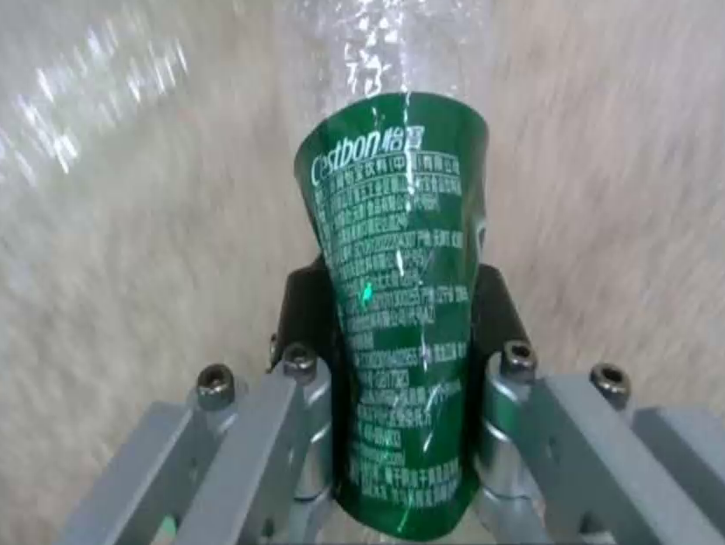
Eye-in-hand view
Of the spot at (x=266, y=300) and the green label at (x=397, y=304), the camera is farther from the spot at (x=266, y=300).
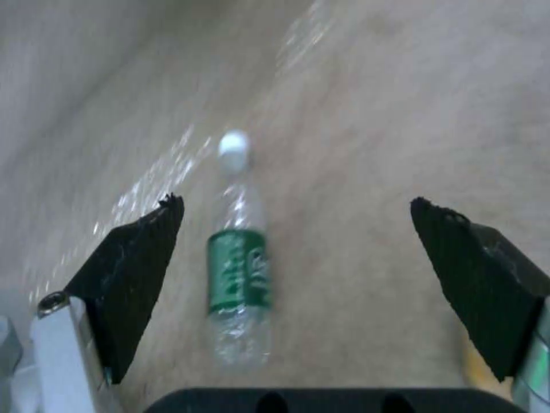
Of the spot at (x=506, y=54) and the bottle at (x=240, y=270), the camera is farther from the spot at (x=506, y=54).
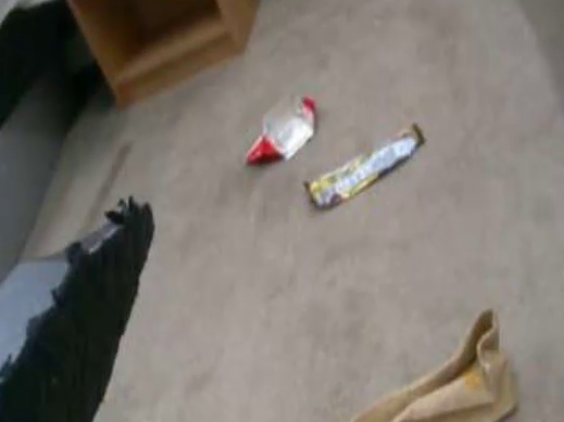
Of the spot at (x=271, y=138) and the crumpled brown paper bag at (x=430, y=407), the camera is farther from the spot at (x=271, y=138).
